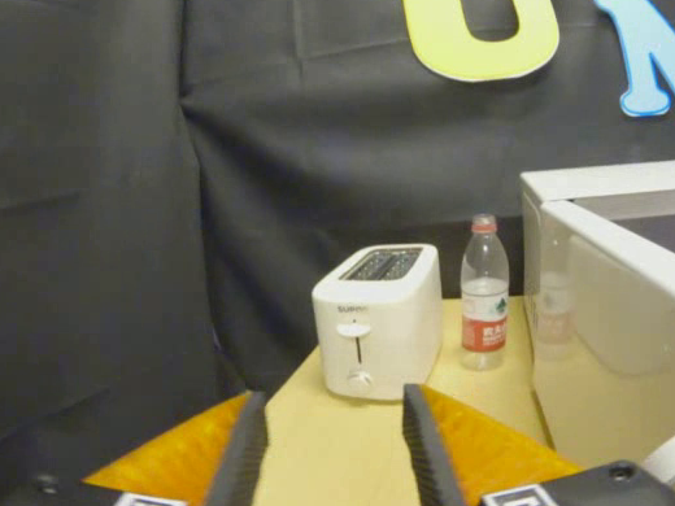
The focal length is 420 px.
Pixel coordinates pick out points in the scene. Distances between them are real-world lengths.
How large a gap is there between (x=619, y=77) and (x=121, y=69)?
38.42 inches

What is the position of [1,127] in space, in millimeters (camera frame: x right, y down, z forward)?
(-503, -193, 442)

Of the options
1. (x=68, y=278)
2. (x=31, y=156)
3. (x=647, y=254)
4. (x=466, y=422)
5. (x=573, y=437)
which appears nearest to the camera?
(x=466, y=422)

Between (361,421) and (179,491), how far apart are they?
17.19 inches

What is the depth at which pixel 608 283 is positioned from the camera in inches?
9.37

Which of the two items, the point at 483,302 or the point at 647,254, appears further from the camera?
the point at 483,302

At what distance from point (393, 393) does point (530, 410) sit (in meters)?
0.173

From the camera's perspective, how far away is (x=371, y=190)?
0.787 metres

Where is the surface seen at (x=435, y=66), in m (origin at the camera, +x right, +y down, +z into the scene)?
(0.190, -0.395, 0.696)

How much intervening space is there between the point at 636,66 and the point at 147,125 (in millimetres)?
989

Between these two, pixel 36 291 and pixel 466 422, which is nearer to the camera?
pixel 466 422

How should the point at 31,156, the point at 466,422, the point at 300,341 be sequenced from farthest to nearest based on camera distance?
the point at 300,341
the point at 31,156
the point at 466,422

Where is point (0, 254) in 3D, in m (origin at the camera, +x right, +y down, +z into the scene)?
(-0.485, 0.022, 0.456)

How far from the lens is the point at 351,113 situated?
0.760 meters

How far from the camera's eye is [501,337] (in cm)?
54.5

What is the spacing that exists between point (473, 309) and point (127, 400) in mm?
609

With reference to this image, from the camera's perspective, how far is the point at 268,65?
2.532 ft

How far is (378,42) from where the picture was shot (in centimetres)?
71.3

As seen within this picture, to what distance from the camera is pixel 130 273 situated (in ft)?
2.232

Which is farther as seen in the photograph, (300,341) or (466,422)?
(300,341)

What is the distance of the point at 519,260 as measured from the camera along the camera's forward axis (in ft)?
2.436

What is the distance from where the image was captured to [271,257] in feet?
2.940

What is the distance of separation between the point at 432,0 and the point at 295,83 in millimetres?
347
